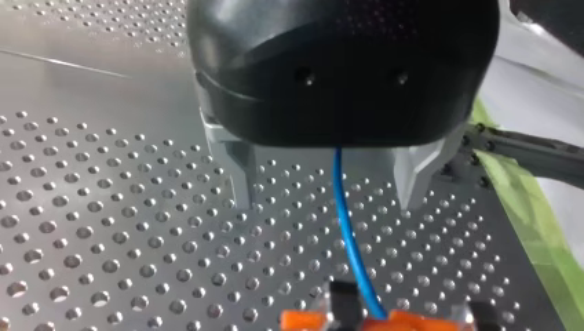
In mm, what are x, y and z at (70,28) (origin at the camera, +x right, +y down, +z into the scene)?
(-204, -136, 379)

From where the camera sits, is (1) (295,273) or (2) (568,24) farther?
(2) (568,24)

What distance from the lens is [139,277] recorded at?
0.772ft

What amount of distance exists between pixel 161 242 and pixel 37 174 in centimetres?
9.2

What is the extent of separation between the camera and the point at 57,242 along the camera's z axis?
0.238 meters

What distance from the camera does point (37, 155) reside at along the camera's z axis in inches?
10.79

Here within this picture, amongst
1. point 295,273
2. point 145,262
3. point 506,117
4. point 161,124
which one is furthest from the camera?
point 506,117

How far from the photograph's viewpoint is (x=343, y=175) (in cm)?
34.3

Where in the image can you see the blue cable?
[349,242]

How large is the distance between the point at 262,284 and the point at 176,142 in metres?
0.131

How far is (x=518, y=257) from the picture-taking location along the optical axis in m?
0.333

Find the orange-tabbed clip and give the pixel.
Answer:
(375, 322)

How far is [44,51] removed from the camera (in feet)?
1.137

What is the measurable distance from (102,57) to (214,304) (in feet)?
0.814

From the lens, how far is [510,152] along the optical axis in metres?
0.453

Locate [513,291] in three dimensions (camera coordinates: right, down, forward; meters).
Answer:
(0.158, 0.082, 0.307)

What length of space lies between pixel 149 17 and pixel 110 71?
0.108 metres

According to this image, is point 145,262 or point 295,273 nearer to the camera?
point 145,262

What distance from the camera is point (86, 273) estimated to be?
0.751 feet
